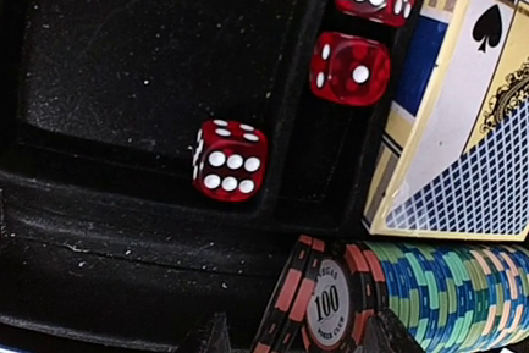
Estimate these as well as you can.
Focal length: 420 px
how far forward along the approach axis is the black foam-lined case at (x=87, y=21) relative to the finger tips
I need it in centimeters.
=> 3.1 cm
Relative to my gripper, is the black foam-lined case on the left or the right?
=> left
